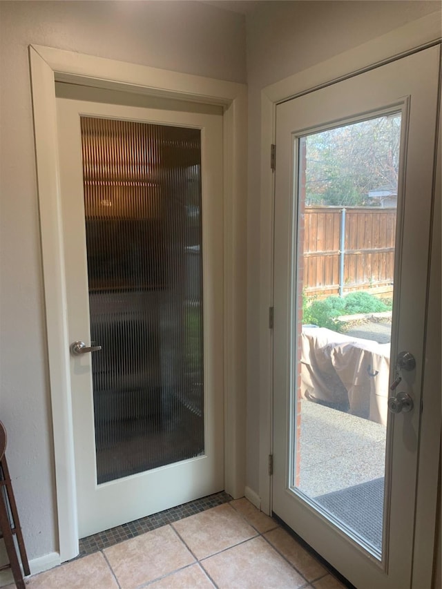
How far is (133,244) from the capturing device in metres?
2.09

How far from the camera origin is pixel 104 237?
2029 mm

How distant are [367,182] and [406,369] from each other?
70cm

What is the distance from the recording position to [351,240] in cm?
172

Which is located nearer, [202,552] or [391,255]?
[391,255]

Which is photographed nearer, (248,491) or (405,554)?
(405,554)

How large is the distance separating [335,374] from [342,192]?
0.77m

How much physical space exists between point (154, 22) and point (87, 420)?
73.2 inches

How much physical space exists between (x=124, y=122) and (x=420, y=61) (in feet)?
4.13

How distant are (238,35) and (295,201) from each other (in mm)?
913

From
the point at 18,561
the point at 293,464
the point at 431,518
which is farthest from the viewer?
the point at 293,464

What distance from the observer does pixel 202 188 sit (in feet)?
7.30

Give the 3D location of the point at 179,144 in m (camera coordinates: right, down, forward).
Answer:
(-0.21, -0.75, 2.16)

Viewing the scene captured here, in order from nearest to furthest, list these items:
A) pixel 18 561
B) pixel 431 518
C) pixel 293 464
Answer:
1. pixel 431 518
2. pixel 18 561
3. pixel 293 464

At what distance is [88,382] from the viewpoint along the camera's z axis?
6.79 feet

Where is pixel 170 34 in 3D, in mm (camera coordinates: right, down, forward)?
(-228, -1182, 1972)

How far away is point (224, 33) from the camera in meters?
2.10

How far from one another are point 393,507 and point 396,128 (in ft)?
4.50

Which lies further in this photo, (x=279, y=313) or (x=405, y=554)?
(x=279, y=313)

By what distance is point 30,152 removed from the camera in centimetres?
174

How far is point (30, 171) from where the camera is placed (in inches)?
68.9

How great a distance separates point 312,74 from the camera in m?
1.78

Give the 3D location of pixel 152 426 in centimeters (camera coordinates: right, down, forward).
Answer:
(-36, 70, 228)
